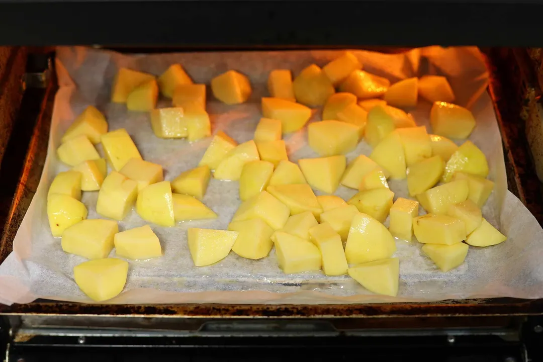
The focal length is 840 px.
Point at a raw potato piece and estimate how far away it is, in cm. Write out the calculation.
Pixel: (90, 238)
Edge pixels: (61, 244), (118, 232)
Size in pixels = √((118 − 61)² + (244 − 232)²) = 58 px
Real size ≈ 4.4 cm
Depth = focal length × real size / size in pixels = 840 × 4.4 / 58 = 63.7 cm
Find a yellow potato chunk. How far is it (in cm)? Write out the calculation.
Pixel: (264, 210)
Edge pixels: (238, 207), (290, 213)
Size in pixels = √((290 − 238)² + (213 − 207)²) = 52 px
Real size ≈ 4.0 cm
Depth = focal length × real size / size in pixels = 840 × 4.0 / 52 = 64.6 cm
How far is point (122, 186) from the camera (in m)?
0.658
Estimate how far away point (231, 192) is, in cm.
68.3
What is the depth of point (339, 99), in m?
0.738
